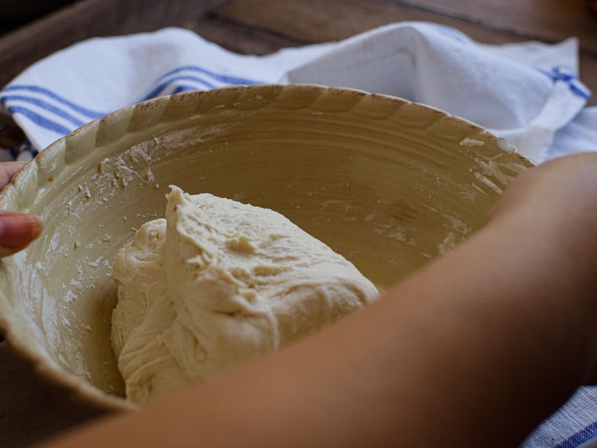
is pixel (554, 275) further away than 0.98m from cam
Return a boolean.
False

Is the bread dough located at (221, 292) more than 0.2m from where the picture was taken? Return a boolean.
True

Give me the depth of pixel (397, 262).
That's 0.60m.

